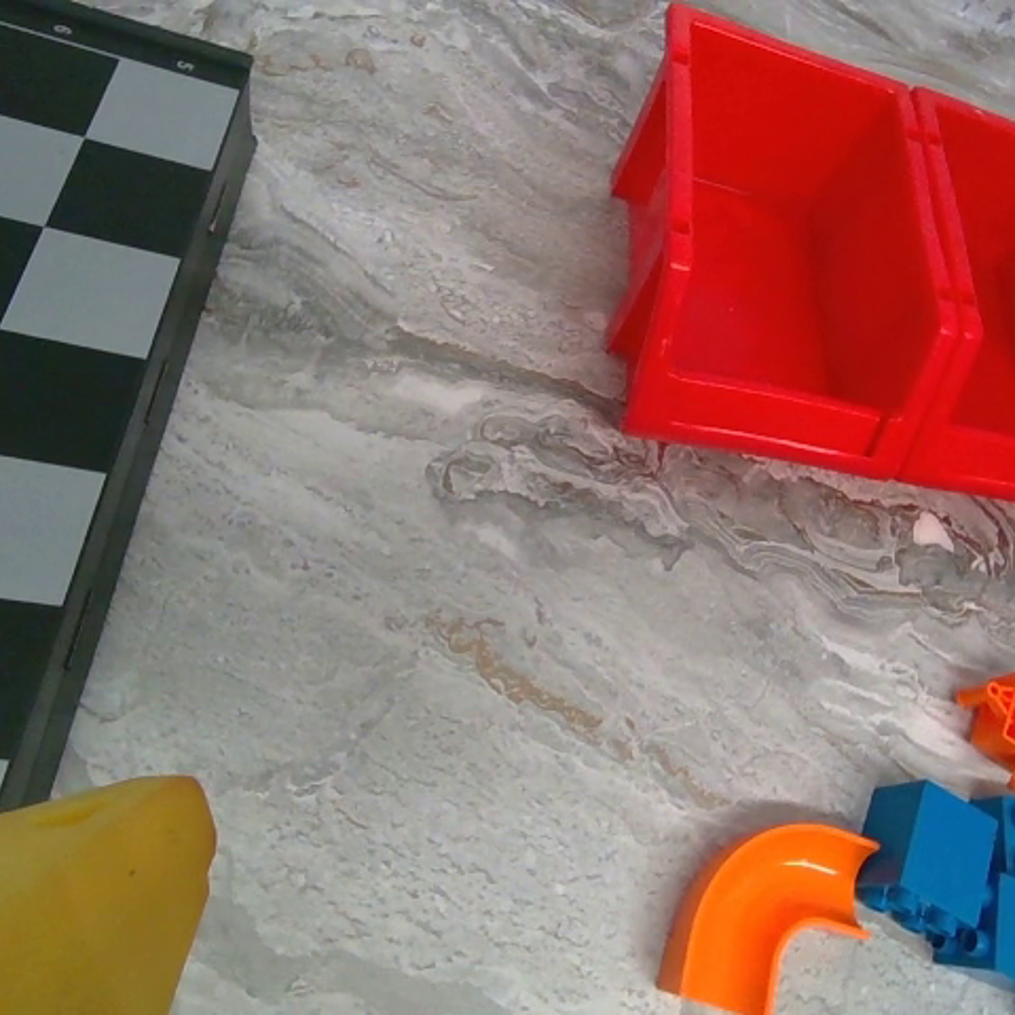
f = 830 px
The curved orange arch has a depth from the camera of 28 cm.
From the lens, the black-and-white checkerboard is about 28 cm away.
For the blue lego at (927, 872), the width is 4 cm.
